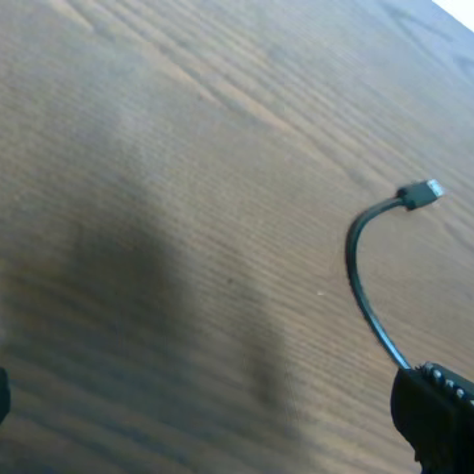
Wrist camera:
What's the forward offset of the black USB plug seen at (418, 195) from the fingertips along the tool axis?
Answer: ~0.183 m
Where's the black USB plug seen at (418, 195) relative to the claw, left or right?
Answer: right
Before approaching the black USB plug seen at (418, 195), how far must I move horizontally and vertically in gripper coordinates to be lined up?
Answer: right by 0.136 m, then down by 0.022 m
